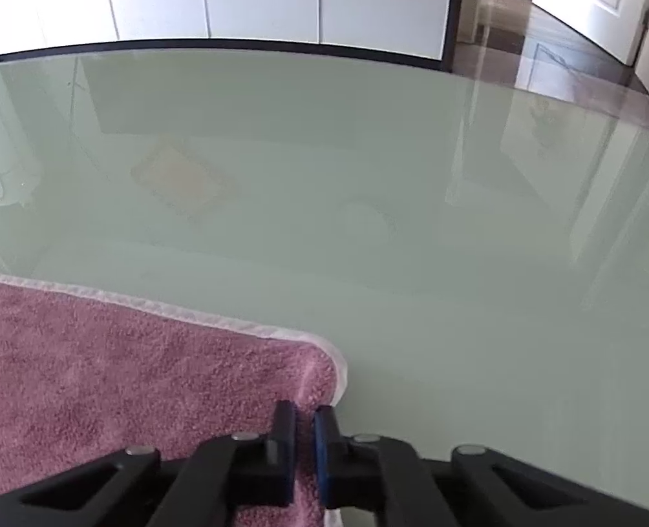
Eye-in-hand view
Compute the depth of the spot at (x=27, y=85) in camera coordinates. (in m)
approx. 0.350 metres
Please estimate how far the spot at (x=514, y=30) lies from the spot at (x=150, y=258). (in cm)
approx. 214.4 centimetres
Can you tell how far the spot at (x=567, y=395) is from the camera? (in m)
approx. 0.160 metres
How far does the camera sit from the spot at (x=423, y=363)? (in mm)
approx. 170 millimetres
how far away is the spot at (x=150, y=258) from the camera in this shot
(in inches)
approx. 8.0 inches
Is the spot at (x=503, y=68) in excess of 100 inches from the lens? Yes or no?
no
